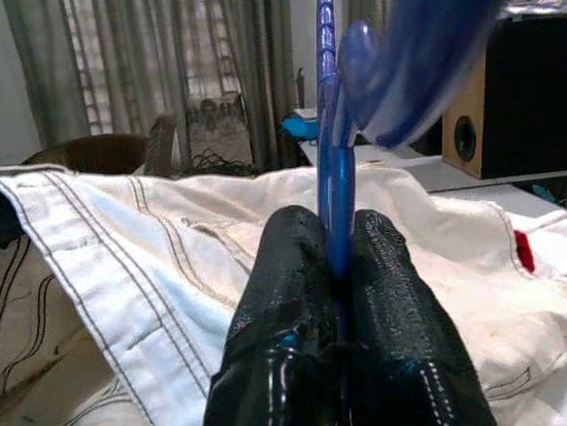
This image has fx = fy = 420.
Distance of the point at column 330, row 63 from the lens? Roughly 10.8 cm.
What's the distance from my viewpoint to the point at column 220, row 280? It's 25.4 cm away.
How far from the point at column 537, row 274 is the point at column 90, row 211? Close to 43.7 cm.
